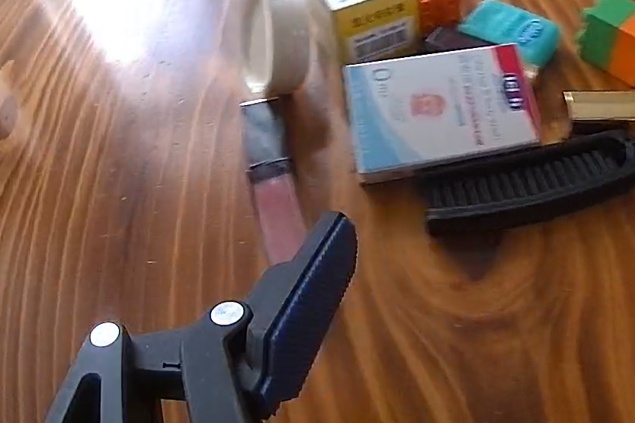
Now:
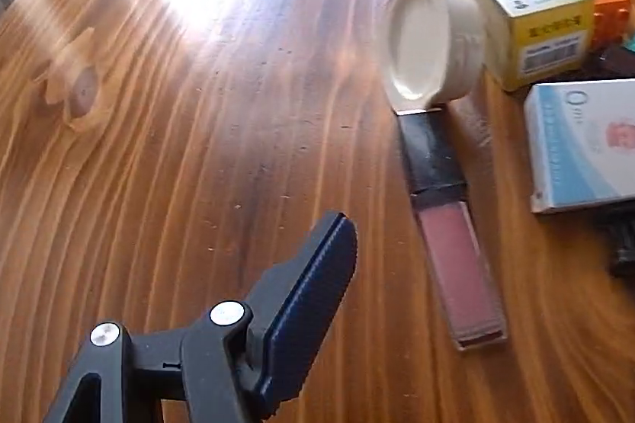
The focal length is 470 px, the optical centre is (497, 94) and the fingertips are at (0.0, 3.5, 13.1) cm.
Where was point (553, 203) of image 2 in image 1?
[363, 170]
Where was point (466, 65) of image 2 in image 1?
[297, 57]
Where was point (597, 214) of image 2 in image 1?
[416, 179]
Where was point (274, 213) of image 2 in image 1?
[151, 201]
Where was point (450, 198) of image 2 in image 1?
[277, 172]
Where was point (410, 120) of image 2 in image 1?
[254, 108]
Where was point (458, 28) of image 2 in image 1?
[287, 26]
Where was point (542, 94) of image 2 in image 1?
[352, 74]
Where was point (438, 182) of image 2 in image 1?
[268, 158]
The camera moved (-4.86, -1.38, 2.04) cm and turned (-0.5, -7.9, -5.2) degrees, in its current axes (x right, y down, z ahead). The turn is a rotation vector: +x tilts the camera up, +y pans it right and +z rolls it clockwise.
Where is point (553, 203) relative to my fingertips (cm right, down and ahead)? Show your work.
In image 1: (363, 170)
Lens distortion: small
With the camera's turn undone = (363, 170) rotated by (0.5, 7.9, 5.2) degrees = (425, 154)
Shift in x = 425 - 553 = -128 px
Pixels from centre = 425 - 497 = -72 px
Depth = (focal length * move right - pixels from centre * move ahead) / shift = (470 * (-4.86) - (-72) * 2.04) / (-128) = (-2284.2 - (-146.88)) / (-128) = -2137.32 / (-128) = 16.7 cm
Right of the camera ≈ 2.0 cm
Down from the camera ≈ 4.0 cm
From the fingertips = (right, down, depth) - fingertips = (2.0, 4.0, 16.7) - (0.0, 3.5, 13.1) = (2.0, 0.5, 3.6) cm
Between the fingers? no
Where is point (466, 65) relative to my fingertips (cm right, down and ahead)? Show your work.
In image 1: (297, 57)
Lens distortion: too large to triangulate
Estimated depth ≈ 18.3 cm
Right of the camera = (x - centre x) * depth / focal length = (466 - 497) * 18.3 / 470 = -1.2 cm
Down from the camera = (y - centre y) * depth / focal length = (65 - 94) * 18.3 / 470 = -1.1 cm
From the fingertips = (right, down, depth) - fingertips = (-1.2, -1.1, 18.3) - (0.0, 3.5, 13.1) = (-1.2, -4.6, 5.2) cm
Between the fingers? no
